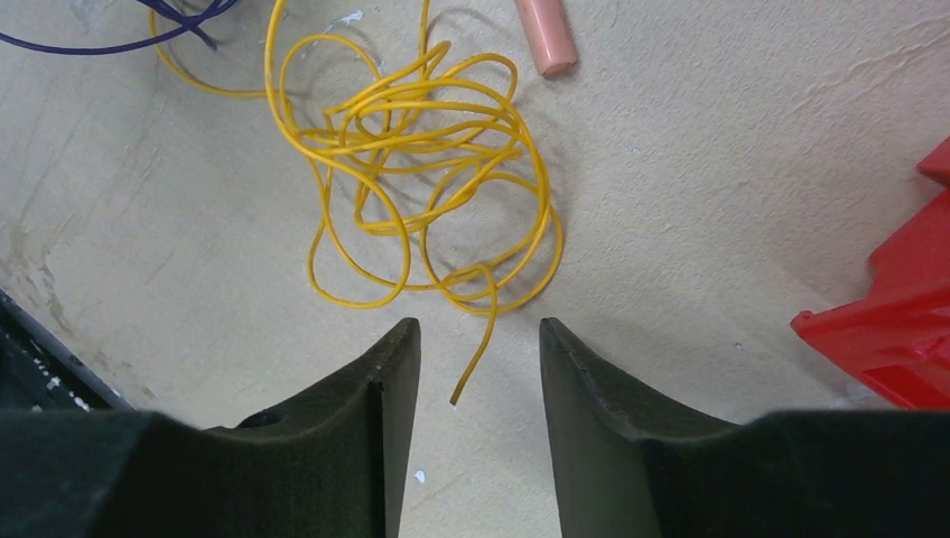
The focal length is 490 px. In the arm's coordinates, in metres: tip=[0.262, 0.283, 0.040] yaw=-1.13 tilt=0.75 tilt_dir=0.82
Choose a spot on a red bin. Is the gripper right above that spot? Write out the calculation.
Red bin: at (907, 325)
Where the gripper would land: (505, 303)
Offset right in the image ≈ 0.098 m
Offset up in the image ≈ 0.017 m (as if seen from straight overhead; perspective puts the point's pixel below the landing spot)
Image right, in the arm's axes = (cos(yaw), sin(yaw)) = (cos(-1.13), sin(-1.13)) = (0.427, -0.904)
Image up, in the arm's axes = (-sin(yaw), cos(yaw)) = (0.904, 0.427)
Move = offset right × image right + offset up × image up = 0.098 × (0.427, -0.904) + 0.017 × (0.904, 0.427) = (0.057, -0.081) m
Target = tip + move = (0.262, 0.283) + (0.057, -0.081) = (0.319, 0.202) m
Distance to move = √(0.057² + (-0.081)²) = 0.099 m
Lined up (within 0.02 m)? 0.099 ≥ 0.02, so no
